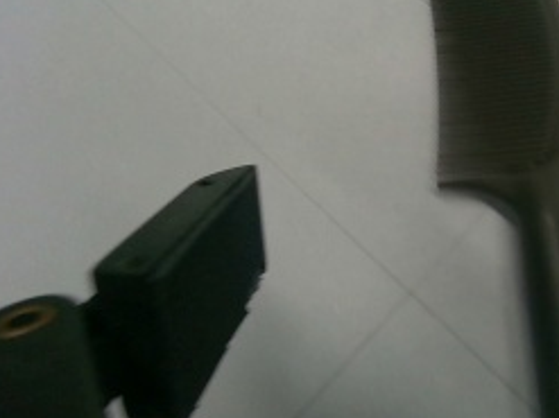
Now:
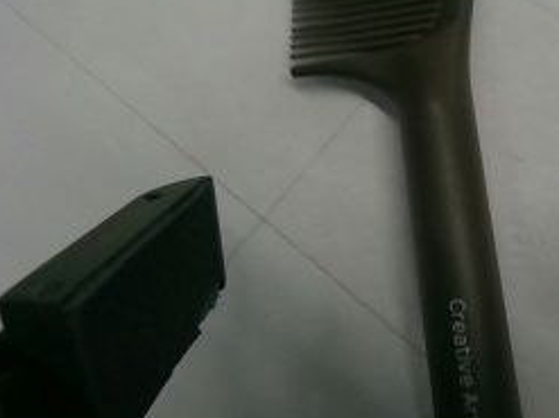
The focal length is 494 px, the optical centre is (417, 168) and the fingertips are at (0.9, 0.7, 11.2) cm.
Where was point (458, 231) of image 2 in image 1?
out of view
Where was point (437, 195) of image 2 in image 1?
[549, 284]
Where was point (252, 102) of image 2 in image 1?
[404, 204]
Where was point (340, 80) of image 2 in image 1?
[471, 191]
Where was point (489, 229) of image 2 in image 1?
out of view
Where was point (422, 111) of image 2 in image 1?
[538, 221]
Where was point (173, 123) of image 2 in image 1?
[345, 216]
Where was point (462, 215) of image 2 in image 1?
out of view
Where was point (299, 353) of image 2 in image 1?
[433, 400]
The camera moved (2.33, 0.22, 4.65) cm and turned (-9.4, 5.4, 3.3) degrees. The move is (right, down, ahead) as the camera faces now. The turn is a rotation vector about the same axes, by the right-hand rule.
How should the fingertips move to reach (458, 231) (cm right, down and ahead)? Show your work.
In image 1: out of view, so can't triangulate
Estimated depth ≈ 11.6 cm
Right of the camera = (x - centre x) · depth / focal length = (458 - 417) · 11.6 / 494 = 1.0 cm
Down from the camera = (y - centre y) · depth / focal length = (231 - 168) · 11.6 / 494 = 1.5 cm
From the fingertips = (right, down, depth) - fingertips = (1.0, 1.5, 11.6) - (0.9, 0.7, 11.2) = (0.1, 0.8, 0.4) cm
Would closing now pinch that exact spot? yes
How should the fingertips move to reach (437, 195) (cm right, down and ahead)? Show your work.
In image 1: (549, 284)
Lens distortion: small
Corrected for the turn = (549, 284) rotated by (9.4, -5.4, -3.3) degrees = (502, 193)
Disparity in x = 502 - 437 = 65 px
Pixels from centre = 502 - 417 = 85 px
Depth = (focal length · move right - pixels from centre · move ahead) / disparity = (494 · 2.33 - 85 · 4.65) / 65 = (1151.02 - 395.25) / 65 = 755.77 / 65 = 11.6 cm
Right of the camera = (x - centre x) · depth / focal length = (437 - 417) · 11.6 / 494 = 0.5 cm
Down from the camera = (y - centre y) · depth / focal length = (195 - 168) · 11.6 / 494 = 0.6 cm
From the fingertips = (right, down, depth) - fingertips = (0.5, 0.6, 11.6) - (0.9, 0.7, 11.2) = (-0.4, -0.1, 0.4) cm
Would closing now pinch that exact spot? yes
